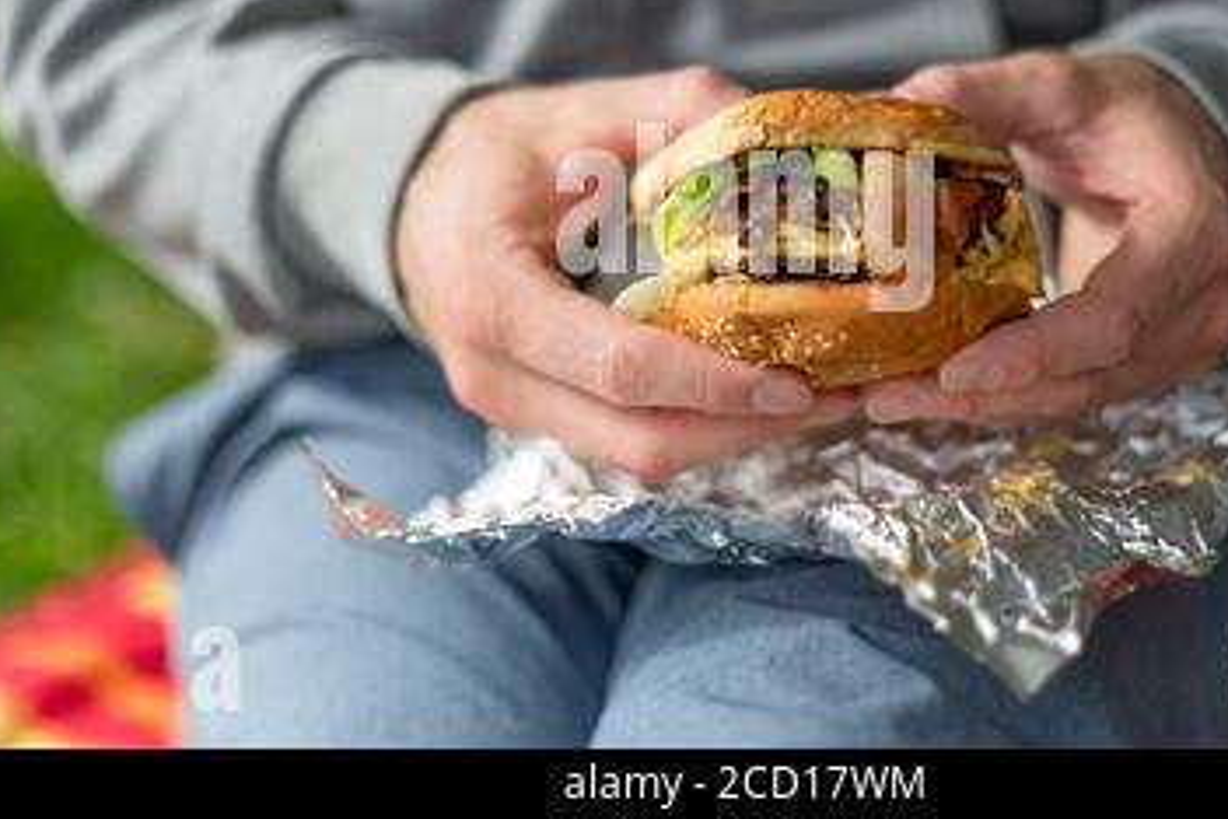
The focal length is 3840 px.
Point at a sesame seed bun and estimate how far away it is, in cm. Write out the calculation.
Position in the image: (837, 306)
Edges: (638, 176), (1023, 313)
Size in the image = sqrt((1023 - 638)**2 + (313 - 176)**2) = 409 px
True size ~ 10.9 cm
Depth = focal length * true size / size in the image = 3840 * 10.9 / 409 = 102.3 cm
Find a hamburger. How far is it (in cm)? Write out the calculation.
Position in the image: (834, 236)
Edges: (638, 218), (1033, 239)
Size in the image = sqrt((1033 - 638)**2 + (239 - 218)**2) = 396 px
True size ~ 10.6 cm
Depth = focal length * true size / size in the image = 3840 * 10.6 / 396 = 102.8 cm
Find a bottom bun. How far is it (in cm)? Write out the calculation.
Position in the image: (837, 327)
Edges: (652, 320), (1023, 313)
Size in the image = sqrt((1023 - 652)**2 + (320 - 313)**2) = 371 px
True size ~ 9.9 cm
Depth = focal length * true size / size in the image = 3840 * 9.9 / 371 = 102.5 cm
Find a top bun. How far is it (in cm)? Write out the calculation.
Position in the image: (816, 131)
Edges: (638, 173), (977, 127)
Size in the image = sqrt((977 - 638)**2 + (173 - 127)**2) = 342 px
True size ~ 9.1 cm
Depth = focal length * true size / size in the image = 3840 * 9.1 / 342 = 102.2 cm
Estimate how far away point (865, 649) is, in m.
1.036
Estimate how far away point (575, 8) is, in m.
1.206
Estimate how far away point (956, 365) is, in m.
1.032
